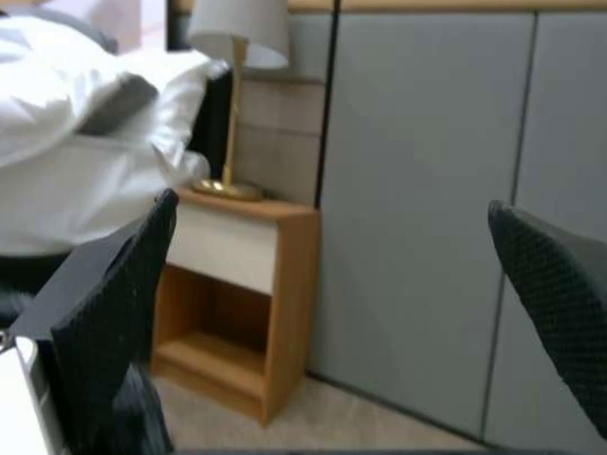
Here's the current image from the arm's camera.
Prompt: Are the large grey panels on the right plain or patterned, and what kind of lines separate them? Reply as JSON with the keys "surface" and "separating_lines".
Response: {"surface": "plain", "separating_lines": "dark, roughly vertical lines"}

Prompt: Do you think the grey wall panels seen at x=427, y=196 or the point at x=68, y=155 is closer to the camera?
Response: The point at x=68, y=155.

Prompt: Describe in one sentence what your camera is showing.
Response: A slightly blurry view of a room with white bedding on the left, a wooden nightstand with a white drawer and a lamp on it, and large grey panels to the right, framed by two dark gripper fingers.

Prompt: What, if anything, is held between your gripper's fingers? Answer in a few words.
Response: Nothing.

